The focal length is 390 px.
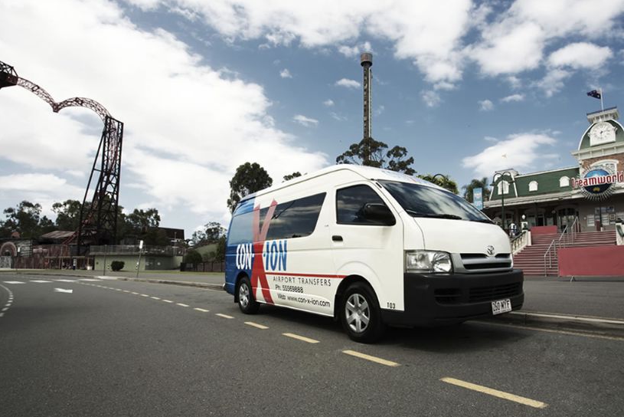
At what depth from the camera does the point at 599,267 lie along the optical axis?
14.4 meters

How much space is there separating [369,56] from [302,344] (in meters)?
60.6

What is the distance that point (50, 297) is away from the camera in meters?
13.4

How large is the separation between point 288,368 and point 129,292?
12.7m

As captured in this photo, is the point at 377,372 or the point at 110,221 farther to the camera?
the point at 110,221

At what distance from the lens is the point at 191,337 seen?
19.3 ft

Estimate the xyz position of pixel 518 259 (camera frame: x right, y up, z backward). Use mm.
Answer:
(12575, -3100, -23599)

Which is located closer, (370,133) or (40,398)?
(40,398)

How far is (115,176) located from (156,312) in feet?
190

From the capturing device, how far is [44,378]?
402 centimetres

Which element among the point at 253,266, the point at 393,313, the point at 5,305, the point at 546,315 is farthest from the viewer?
the point at 5,305

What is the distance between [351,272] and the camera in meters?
5.30

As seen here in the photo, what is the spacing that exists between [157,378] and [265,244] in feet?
12.9

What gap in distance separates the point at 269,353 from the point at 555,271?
66.5 feet

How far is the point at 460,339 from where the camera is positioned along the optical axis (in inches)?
207

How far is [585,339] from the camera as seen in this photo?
5071mm

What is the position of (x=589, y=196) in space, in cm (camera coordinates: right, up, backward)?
(2235, 95, -3119)

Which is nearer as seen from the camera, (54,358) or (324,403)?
(324,403)

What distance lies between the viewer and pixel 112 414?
3050 millimetres

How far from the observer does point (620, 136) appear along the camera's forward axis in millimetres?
31808

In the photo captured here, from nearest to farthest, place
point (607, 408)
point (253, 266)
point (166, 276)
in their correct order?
point (607, 408)
point (253, 266)
point (166, 276)

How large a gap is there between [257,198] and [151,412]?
19.2 feet

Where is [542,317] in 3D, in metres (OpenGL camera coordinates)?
(3.58, -1.70, -6.03)
